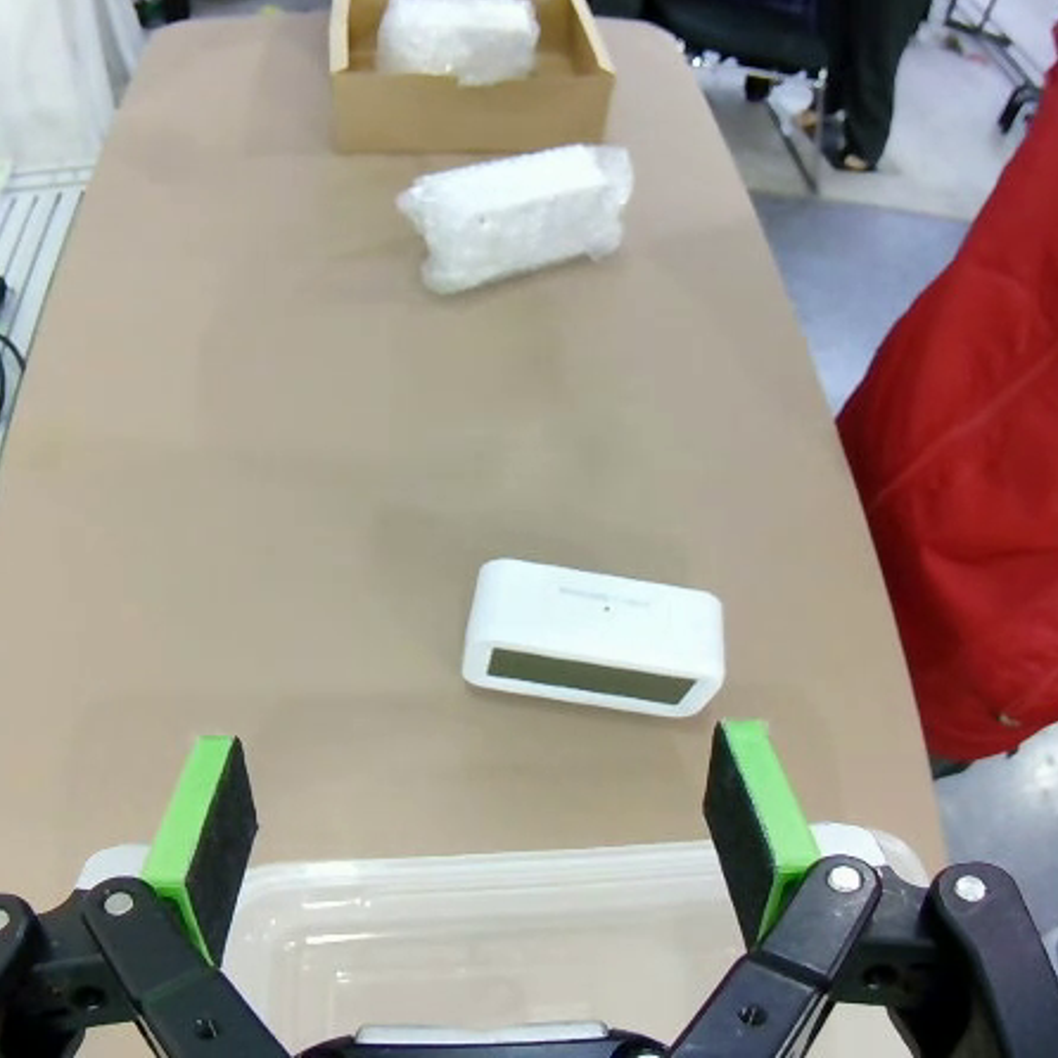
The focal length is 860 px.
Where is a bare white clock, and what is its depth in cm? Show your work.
Position in the image: (596, 634)
Edge pixels: (470, 619), (725, 661)
Size in pixels = sqrt((725 - 470)^2 + (661 - 619)^2) = 258 px
Actual size ≈ 13.4 cm
Distance from the camera = focal length * actual size / size in pixels = 860 * 13.4 / 258 = 44.7 cm
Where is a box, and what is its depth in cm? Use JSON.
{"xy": [466, 86], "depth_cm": 67.1}
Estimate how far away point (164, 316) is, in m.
0.614
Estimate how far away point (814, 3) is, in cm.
200.6
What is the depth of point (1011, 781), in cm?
138.7
